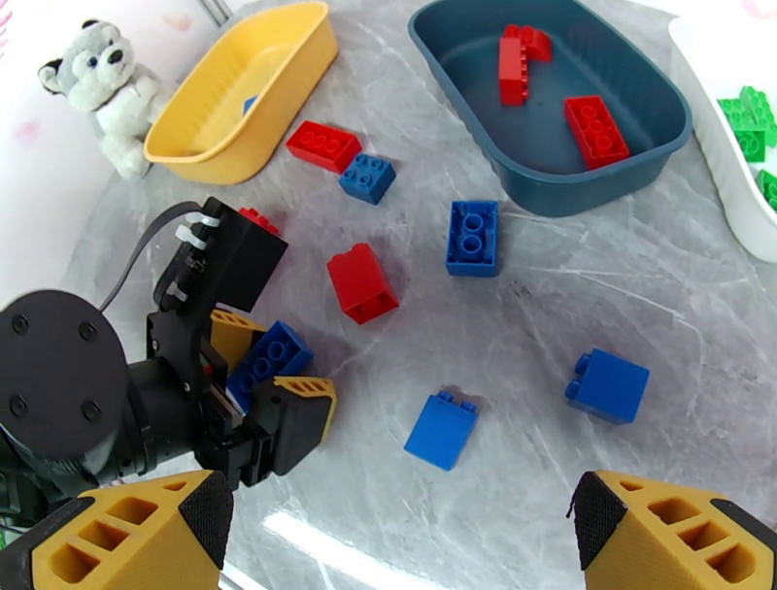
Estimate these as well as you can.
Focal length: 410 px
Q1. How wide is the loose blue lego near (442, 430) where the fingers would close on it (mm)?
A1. 33 mm.

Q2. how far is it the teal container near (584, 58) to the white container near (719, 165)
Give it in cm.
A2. 16.4 cm.

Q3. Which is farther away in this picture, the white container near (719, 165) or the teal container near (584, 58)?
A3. The teal container.

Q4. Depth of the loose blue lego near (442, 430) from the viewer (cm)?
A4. 23.4 cm.

